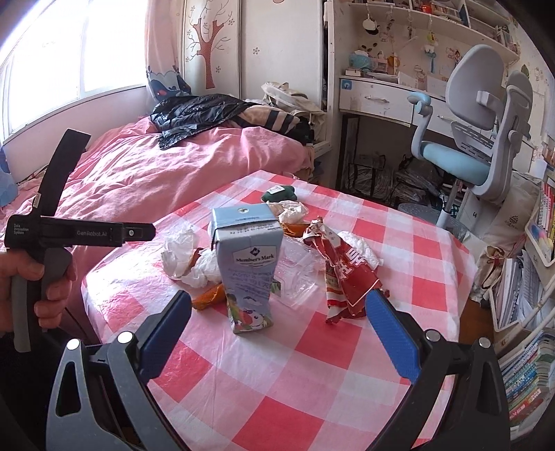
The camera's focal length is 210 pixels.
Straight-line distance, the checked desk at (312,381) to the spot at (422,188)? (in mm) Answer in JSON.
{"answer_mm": 1425}
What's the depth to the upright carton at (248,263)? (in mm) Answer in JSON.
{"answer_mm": 142}
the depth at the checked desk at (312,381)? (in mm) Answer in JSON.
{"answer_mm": 154}
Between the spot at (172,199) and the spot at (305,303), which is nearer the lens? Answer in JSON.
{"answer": "spot at (305,303)"}
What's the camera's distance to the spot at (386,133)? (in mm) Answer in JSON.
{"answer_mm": 1316}
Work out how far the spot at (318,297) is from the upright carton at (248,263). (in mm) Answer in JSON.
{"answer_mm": 128}
